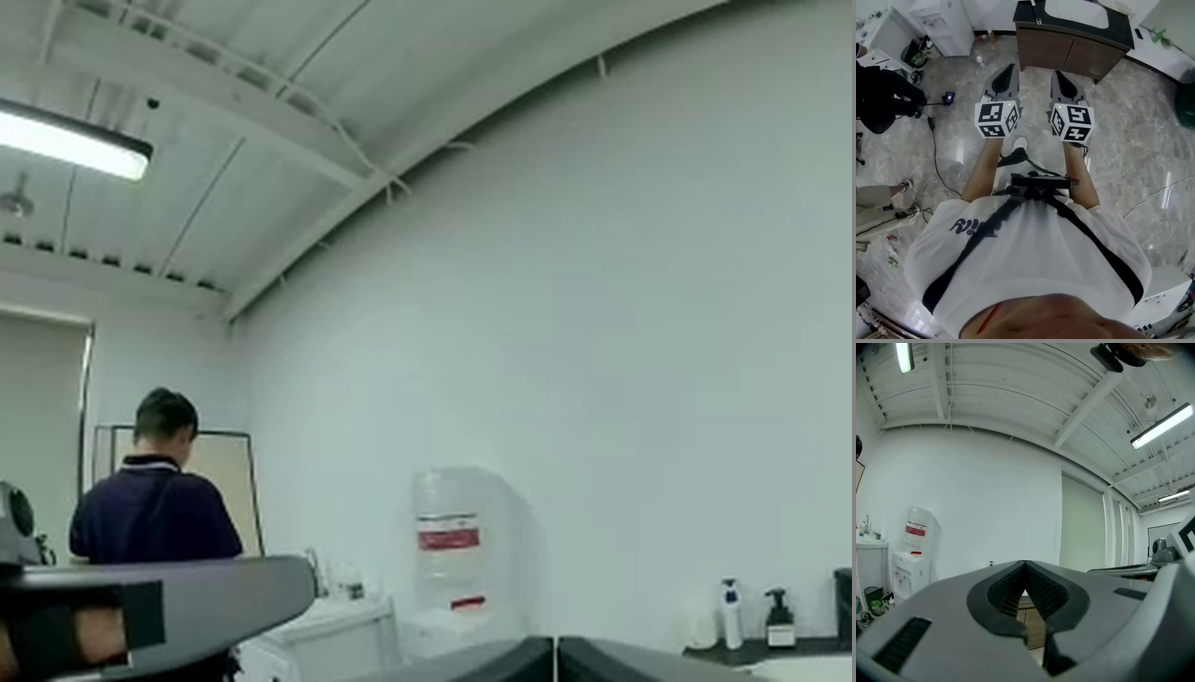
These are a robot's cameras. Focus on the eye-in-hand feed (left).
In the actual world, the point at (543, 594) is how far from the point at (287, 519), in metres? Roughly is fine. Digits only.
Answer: 1.8
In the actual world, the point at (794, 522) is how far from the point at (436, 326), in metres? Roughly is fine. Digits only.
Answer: 1.4
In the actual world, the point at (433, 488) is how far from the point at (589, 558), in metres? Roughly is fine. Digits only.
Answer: 0.5
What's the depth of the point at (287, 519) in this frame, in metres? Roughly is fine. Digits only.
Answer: 2.4
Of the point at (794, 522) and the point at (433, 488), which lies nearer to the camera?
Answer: point at (794, 522)
